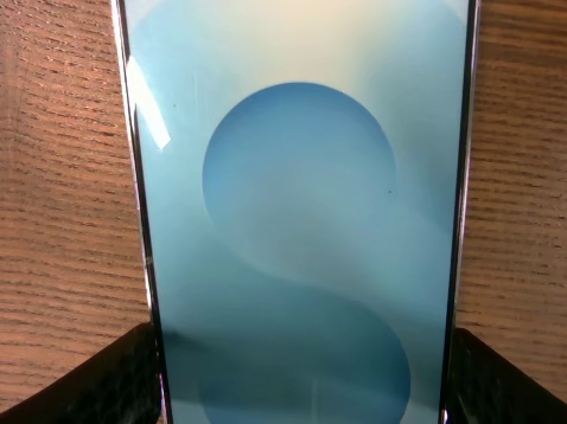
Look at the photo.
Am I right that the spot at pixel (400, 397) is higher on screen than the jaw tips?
No
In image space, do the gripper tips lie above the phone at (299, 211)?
No
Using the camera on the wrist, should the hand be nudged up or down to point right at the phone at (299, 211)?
Up
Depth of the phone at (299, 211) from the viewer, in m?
0.081 metres
